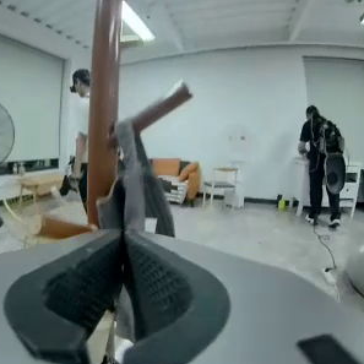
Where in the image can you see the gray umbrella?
(138, 176)

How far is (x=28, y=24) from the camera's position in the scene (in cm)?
178.4

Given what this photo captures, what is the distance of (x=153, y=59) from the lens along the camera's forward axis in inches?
154.88

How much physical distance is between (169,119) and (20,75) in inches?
132.95

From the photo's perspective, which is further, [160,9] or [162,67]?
[162,67]

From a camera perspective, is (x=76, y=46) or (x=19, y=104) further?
(x=76, y=46)

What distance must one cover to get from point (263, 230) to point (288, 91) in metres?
2.665

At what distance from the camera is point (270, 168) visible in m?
3.809

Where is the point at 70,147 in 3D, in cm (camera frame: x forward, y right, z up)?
(368.6, -251.9, 71.9)

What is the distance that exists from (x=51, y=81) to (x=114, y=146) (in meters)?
4.417

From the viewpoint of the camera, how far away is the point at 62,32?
2431 millimetres

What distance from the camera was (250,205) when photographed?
3868 mm

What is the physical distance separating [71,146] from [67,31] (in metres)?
2.596

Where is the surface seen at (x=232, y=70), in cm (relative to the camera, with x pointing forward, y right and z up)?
(359.0, 118.1, 225.3)

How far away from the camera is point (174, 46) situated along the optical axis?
11.659 feet

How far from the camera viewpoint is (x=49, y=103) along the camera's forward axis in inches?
121.73

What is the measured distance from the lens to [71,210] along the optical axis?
9.494ft
